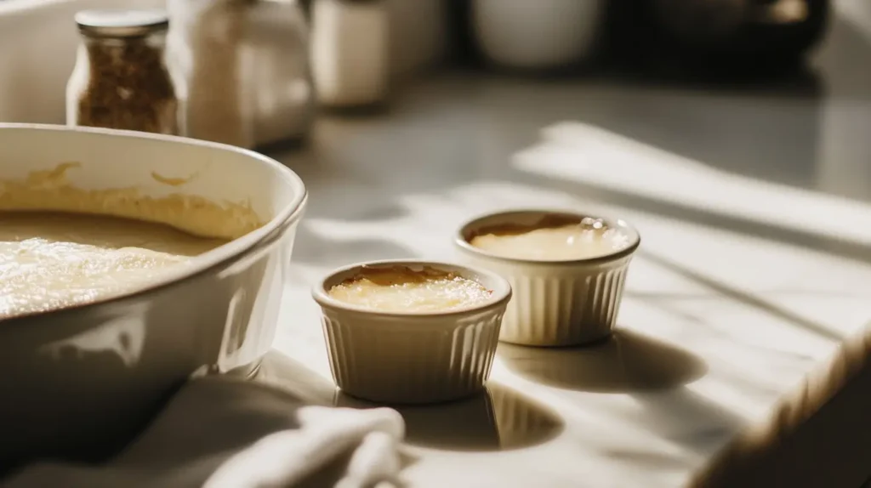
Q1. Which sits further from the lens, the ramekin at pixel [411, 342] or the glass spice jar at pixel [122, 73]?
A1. the glass spice jar

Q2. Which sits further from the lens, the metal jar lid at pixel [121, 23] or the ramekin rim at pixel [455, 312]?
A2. the metal jar lid

